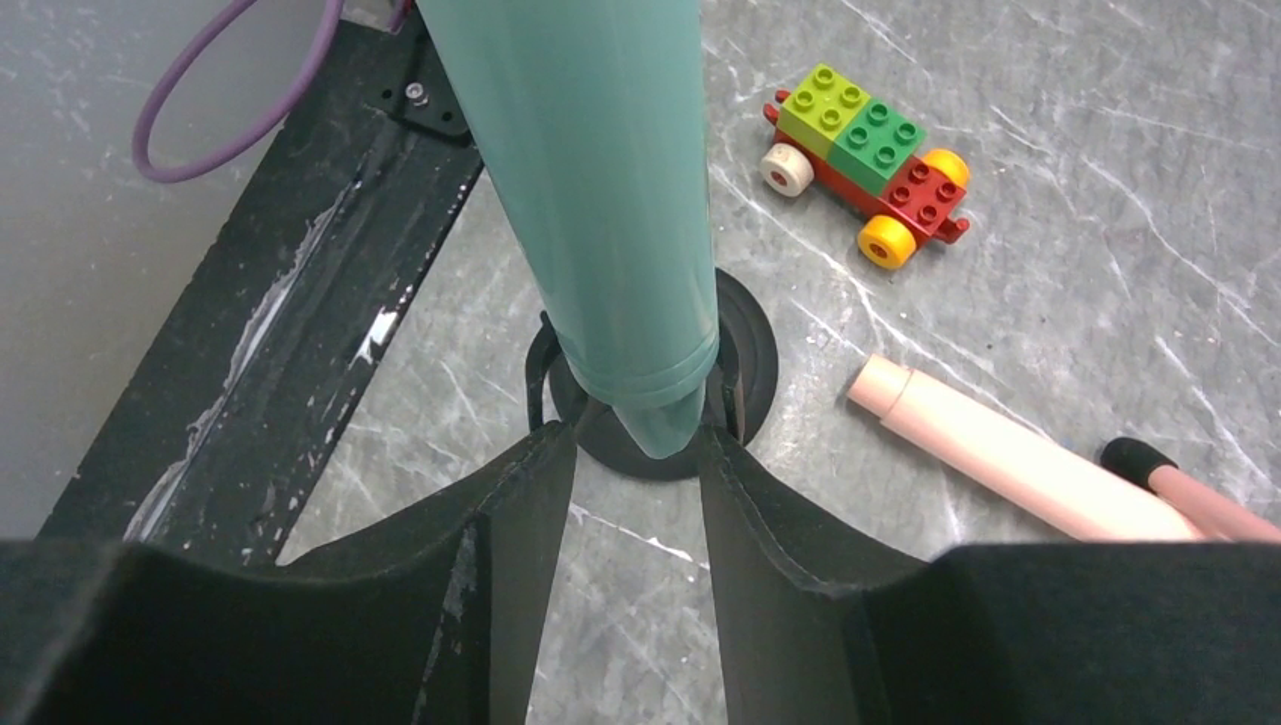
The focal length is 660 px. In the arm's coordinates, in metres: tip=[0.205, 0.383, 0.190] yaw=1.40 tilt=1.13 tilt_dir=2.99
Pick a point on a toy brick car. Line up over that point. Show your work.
Toy brick car: pixel (846, 142)
Spot straight below the gripper: (661, 490)
Error right in the image ≈ 0.091 m
Error up in the image ≈ 0.159 m
Image right, in the arm's axes = (cos(yaw), sin(yaw)) = (cos(1.40), sin(1.40)) = (0.170, 0.985)
Image up, in the arm's axes = (-sin(yaw), cos(yaw)) = (-0.985, 0.170)
Move = error right · image right + error up · image up = 0.091 · (0.170, 0.985) + 0.159 · (-0.985, 0.170) = (-0.141, 0.117) m
Target = tip + move = (0.205, 0.383) + (-0.141, 0.117) = (0.064, 0.500) m
Distance to move = √((-0.141)² + 0.117²) = 0.183 m
Lined up before moving (within 0.02 m)? 0.183 ≥ 0.02, so no
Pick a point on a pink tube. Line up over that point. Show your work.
Pink tube: pixel (1034, 472)
Spot straight below the gripper: (661, 490)
Error right in the image ≈ 0.167 m
Error up in the image ≈ 0.005 m
Image right, in the arm's axes = (cos(yaw), sin(yaw)) = (cos(1.40), sin(1.40)) = (0.170, 0.985)
Image up, in the arm's axes = (-sin(yaw), cos(yaw)) = (-0.985, 0.170)
Move = error right · image right + error up · image up = 0.167 · (0.170, 0.985) + 0.005 · (-0.985, 0.170) = (0.023, 0.165) m
Target = tip + move = (0.205, 0.383) + (0.023, 0.165) = (0.228, 0.548) m
Distance to move = √(0.023² + 0.165²) = 0.167 m
Lined up before moving (within 0.02 m)? 0.167 ≥ 0.02, so no
